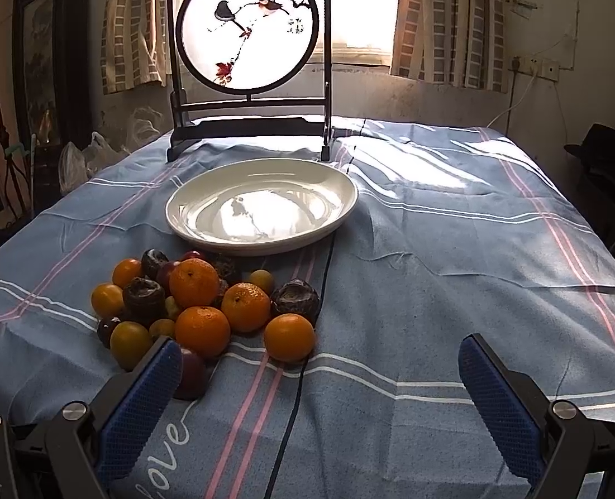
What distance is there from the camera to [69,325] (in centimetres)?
28.5

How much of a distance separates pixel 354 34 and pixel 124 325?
134.2 centimetres

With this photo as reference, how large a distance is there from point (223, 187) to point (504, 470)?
502 mm

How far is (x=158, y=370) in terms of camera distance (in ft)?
0.308

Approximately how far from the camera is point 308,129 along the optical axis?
0.696m

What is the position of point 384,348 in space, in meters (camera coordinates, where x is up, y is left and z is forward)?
(-0.079, -0.060, 0.262)

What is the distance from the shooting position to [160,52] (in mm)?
1200

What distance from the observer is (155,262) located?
0.331 m

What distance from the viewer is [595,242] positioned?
0.365 m

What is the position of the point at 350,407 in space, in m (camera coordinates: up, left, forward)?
(-0.104, -0.027, 0.209)

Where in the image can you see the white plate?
[343,197]

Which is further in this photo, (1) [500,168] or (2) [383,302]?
(1) [500,168]

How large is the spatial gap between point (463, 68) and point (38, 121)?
2.080 m

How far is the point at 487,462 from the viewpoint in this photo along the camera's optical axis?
164 millimetres

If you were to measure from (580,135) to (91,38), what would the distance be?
7.839ft

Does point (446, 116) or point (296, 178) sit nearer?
point (296, 178)

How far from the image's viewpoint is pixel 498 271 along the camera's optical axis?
0.342 m

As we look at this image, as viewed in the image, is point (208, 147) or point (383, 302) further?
point (208, 147)
